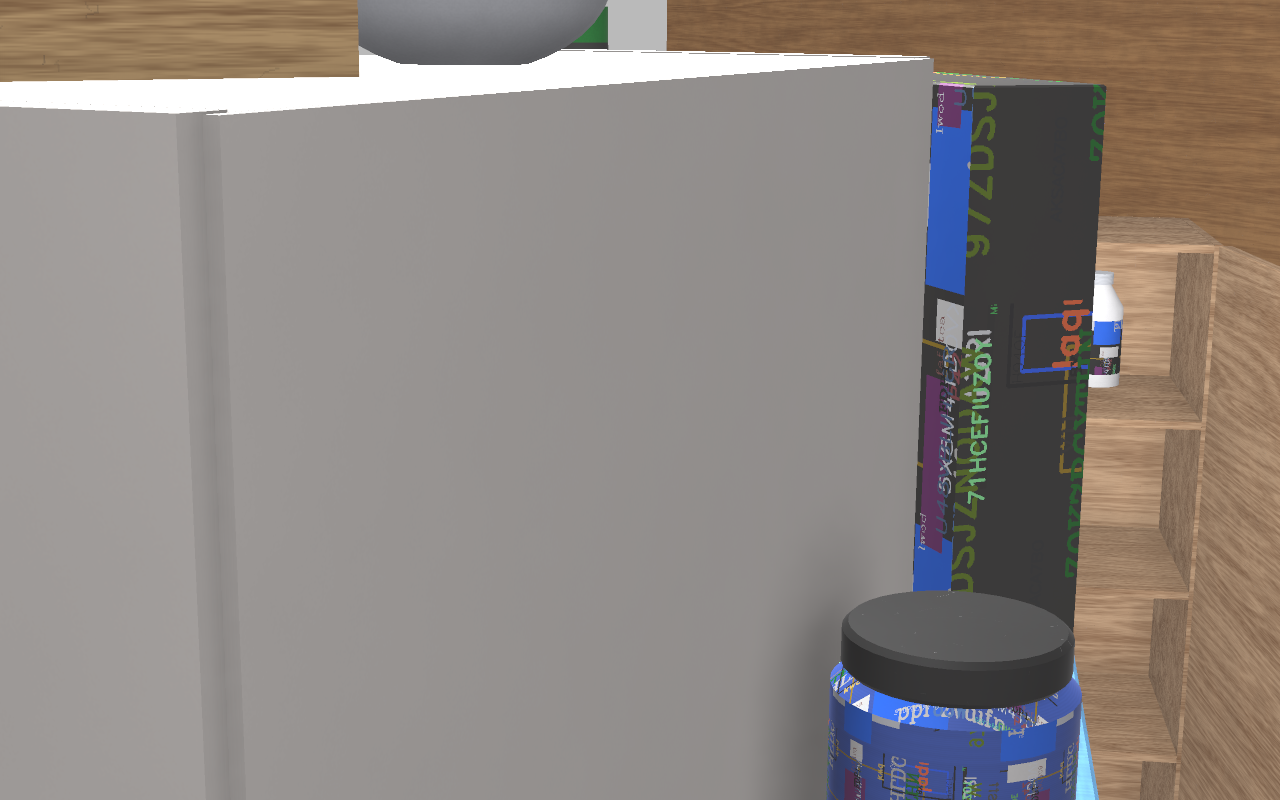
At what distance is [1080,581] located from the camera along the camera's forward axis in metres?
2.08

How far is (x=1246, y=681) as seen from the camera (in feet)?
6.09

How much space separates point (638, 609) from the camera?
474 millimetres

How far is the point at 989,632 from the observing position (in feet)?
1.91

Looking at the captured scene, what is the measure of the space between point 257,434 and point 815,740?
339 mm

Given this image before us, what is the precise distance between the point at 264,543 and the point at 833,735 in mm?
305

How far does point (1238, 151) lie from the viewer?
14.809 feet

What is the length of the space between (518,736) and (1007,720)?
7.70 inches

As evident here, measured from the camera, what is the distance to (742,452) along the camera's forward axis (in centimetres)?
52.9

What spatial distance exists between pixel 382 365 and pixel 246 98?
0.06 m

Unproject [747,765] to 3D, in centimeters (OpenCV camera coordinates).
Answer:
(3.2, 11.0, 55.8)

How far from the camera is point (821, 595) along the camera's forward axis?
0.61 meters

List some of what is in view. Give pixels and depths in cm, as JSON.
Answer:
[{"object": "bowl", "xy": [472, 29], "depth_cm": 52.5}]

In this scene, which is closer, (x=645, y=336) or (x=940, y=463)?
(x=645, y=336)

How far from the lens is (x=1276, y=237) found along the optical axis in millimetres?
4457

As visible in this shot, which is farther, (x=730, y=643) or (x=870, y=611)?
(x=870, y=611)

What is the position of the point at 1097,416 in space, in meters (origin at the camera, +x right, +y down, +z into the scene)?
(0.503, 0.018, 2.030)
